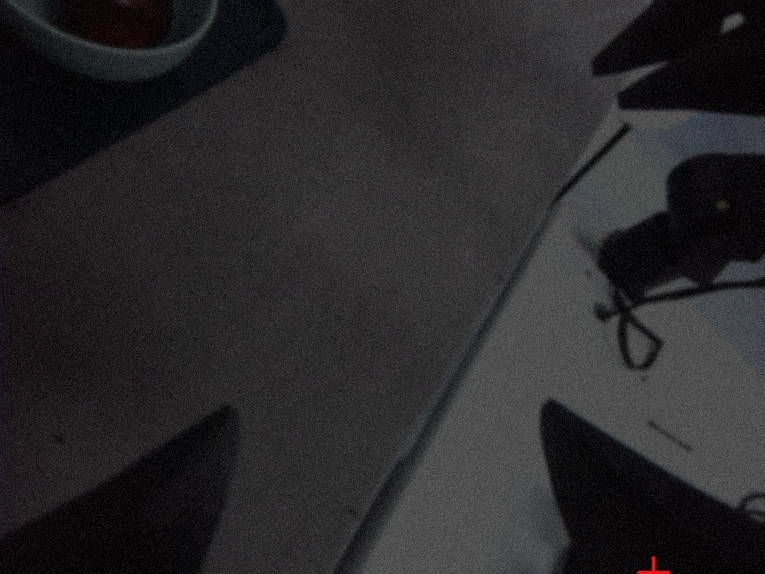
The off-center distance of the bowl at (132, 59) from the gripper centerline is 133 millimetres left.
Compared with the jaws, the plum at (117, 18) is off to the left.
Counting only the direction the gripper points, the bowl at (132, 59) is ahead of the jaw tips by 196 millimetres.
